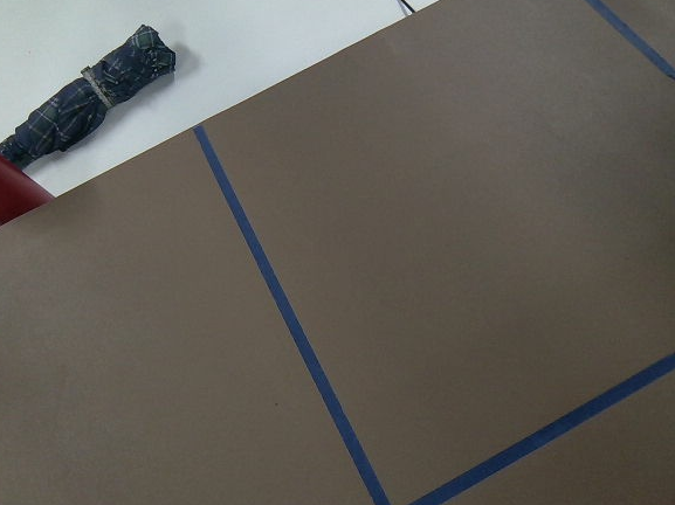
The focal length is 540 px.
1. Is pixel column 6, row 122 located more distant from the camera compared to pixel column 164, row 431?
yes
2. Tell me the distance from the viewpoint to pixel column 649, row 22. Give it in millimeters. Tell me briefly.
Estimated at 512 mm.
3. I need to know if pixel column 150, row 275 is closer than 600 mm to the camera.
yes
